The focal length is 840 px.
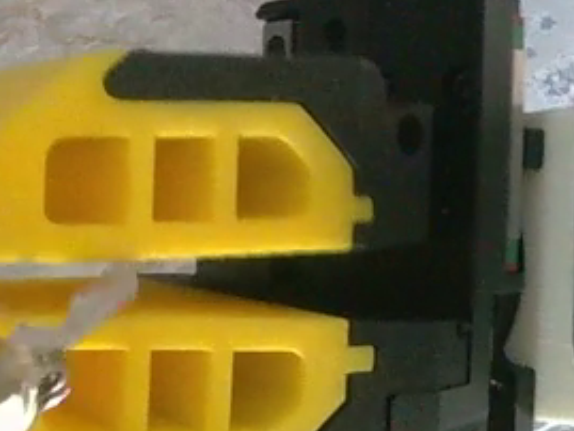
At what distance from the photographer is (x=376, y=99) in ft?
0.36

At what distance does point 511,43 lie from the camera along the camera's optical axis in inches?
4.89

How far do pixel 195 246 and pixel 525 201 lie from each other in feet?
0.20

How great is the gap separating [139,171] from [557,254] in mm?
73

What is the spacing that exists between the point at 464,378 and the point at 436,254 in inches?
0.76

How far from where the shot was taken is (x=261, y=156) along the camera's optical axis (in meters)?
0.10

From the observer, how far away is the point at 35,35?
14.89 inches

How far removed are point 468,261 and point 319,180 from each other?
3.1cm

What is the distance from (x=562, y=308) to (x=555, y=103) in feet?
2.04

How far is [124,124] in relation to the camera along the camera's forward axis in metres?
0.09

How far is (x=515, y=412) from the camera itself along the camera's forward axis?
0.14 m

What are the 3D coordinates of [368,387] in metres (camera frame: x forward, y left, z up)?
(0.120, -0.012, -0.025)

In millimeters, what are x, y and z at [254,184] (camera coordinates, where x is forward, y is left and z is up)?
(105, 4, 4)

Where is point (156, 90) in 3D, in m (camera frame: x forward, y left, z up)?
(0.094, 0.015, 0.014)

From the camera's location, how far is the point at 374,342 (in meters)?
0.12

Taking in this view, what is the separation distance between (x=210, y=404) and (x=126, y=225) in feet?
0.10

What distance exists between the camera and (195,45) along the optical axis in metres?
0.47

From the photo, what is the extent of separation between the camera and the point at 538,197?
0.14 metres
